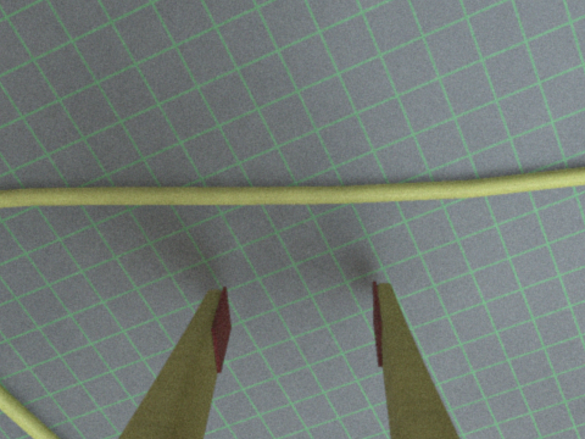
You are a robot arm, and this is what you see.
Tell me which way, left or right, the TCP should go for pixel (341,345).
Answer: Right
Distance and direction, both horizontal and vertical, from the gripper's aim to pixel (39,165)?
Answer: Left by 6 centimetres, then up by 3 centimetres
How much further along its pointing direction must the tool tip go to reach the level of pixel (252,428)?
Answer: 1 centimetre
What distance along the pointing axis separates the jaws from pixel (341,345)?
Answer: 1 centimetre
